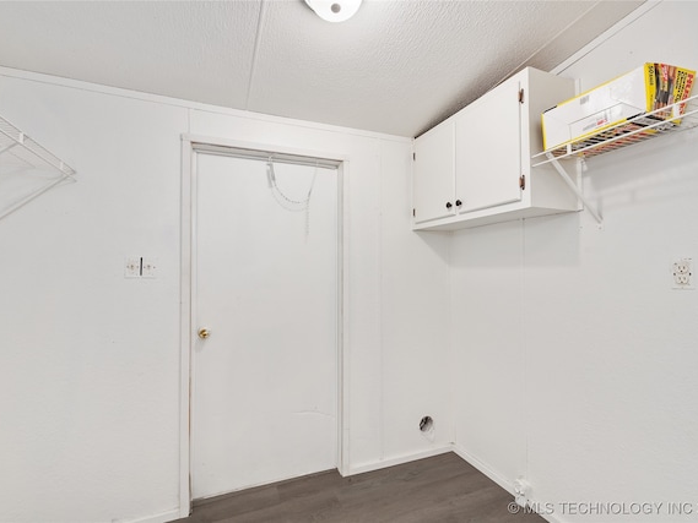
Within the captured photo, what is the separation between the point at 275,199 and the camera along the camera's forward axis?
81.1 inches

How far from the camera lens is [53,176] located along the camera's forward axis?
1548 millimetres

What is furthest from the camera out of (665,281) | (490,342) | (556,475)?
(490,342)

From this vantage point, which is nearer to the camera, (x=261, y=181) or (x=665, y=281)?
(x=665, y=281)

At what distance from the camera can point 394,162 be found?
2312mm

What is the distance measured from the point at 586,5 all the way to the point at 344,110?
1182 millimetres

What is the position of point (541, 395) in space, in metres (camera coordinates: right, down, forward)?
(1.03, 0.71, 1.75)

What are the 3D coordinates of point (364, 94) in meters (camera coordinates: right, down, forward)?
(0.09, -0.94, 1.81)

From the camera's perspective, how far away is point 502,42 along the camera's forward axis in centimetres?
148

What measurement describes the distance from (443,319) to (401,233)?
71 cm

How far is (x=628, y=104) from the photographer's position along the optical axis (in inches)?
44.4

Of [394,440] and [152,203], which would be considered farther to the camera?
[394,440]

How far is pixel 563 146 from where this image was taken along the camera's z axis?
1332mm

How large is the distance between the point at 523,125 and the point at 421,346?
1.51 meters

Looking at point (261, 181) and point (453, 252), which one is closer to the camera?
point (261, 181)

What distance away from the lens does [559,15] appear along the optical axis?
1348 mm

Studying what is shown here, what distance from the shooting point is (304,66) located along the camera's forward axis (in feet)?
5.16

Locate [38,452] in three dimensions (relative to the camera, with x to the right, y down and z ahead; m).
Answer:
(-1.49, 0.91, 1.49)

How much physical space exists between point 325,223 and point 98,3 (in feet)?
4.77

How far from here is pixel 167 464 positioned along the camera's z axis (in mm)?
1705

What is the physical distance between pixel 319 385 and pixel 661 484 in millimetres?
1641

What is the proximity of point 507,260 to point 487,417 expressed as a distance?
1.02m

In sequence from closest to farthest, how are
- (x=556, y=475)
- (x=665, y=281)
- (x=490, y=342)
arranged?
(x=665, y=281) → (x=556, y=475) → (x=490, y=342)
